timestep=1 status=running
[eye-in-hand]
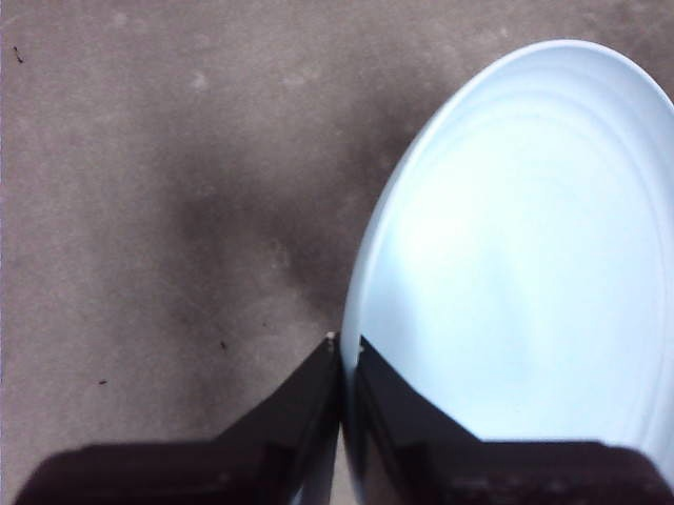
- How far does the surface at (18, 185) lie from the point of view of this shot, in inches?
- 12.9 in
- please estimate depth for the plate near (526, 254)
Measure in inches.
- 7.4 in
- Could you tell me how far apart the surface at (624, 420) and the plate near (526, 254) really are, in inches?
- 3.7 in
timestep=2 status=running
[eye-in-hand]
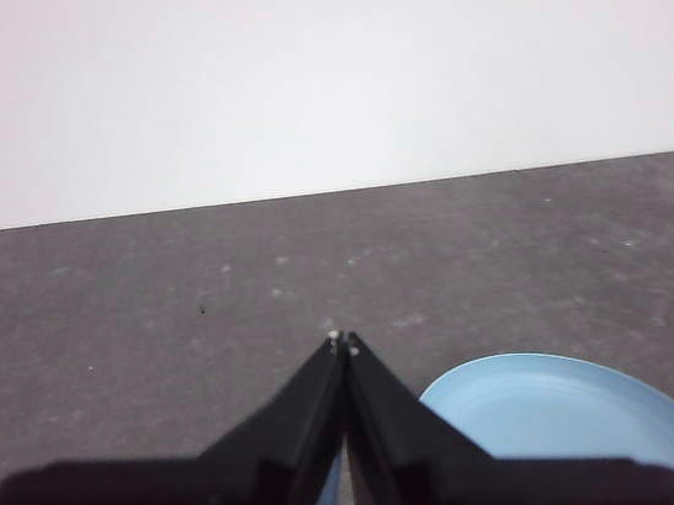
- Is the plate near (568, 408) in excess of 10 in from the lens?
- yes
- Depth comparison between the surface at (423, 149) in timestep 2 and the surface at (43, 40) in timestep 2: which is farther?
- the surface at (423, 149) in timestep 2
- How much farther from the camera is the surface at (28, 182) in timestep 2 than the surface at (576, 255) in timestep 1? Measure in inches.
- 21.3 in
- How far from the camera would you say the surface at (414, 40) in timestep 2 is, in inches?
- 30.3 in
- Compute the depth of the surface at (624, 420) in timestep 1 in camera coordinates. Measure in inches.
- 8.4 in
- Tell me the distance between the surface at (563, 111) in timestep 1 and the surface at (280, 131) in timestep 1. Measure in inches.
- 8.8 in
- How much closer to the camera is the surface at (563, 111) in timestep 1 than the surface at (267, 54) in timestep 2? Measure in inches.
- 21.6 in
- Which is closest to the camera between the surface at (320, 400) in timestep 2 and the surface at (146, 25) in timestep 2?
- the surface at (320, 400) in timestep 2
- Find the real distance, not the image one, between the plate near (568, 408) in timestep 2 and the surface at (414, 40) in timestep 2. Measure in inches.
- 21.3 in
